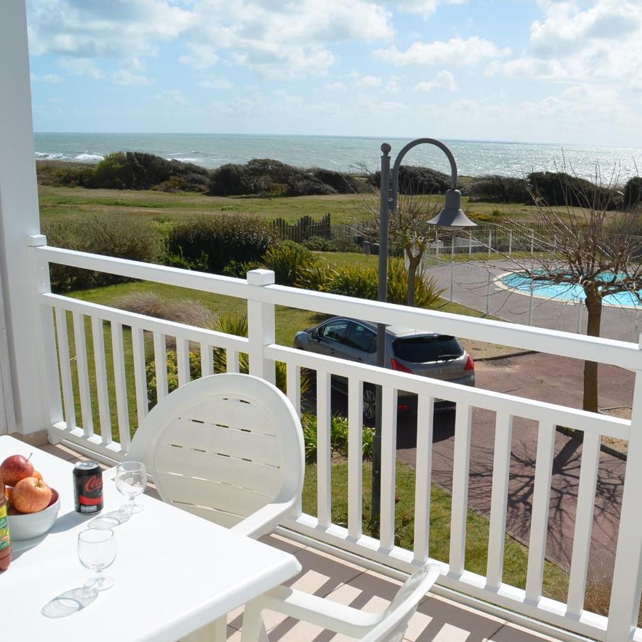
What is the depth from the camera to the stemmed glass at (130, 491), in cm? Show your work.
Edge pixels: (134, 460), (128, 515)
True size across the view ≈ 11.1 cm
Size in pixels = sqrt((134 - 128)^2 + (515 - 460)^2) = 55 px
Focal length ≈ 760 px
Distance from the camera = focal length * true size / size in pixels = 760 * 11.1 / 55 = 153.4 cm
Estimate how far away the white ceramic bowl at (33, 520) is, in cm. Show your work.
Edge pixels: (10, 532), (59, 505)
True size across the view ≈ 10.4 cm
Size in pixels = sqrt((59 - 10)^2 + (532 - 505)^2) = 56 px
Distance from the camera = focal length * true size / size in pixels = 760 * 10.4 / 56 = 141.1 cm
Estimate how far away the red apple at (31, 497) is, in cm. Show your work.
Edge pixels: (10, 495), (52, 495)
True size across the view ≈ 7.8 cm
Size in pixels = 52 - 10 = 42 px
Distance from the camera = focal length * true size / size in pixels = 760 * 7.8 / 42 = 141.1 cm
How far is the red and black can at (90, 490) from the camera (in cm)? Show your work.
Edge pixels: (87, 460), (89, 514)
True size across the view ≈ 10.8 cm
Size in pixels = sqrt((89 - 87)^2 + (514 - 460)^2) = 54 px
Distance from the camera = focal length * true size / size in pixels = 760 * 10.8 / 54 = 152.0 cm
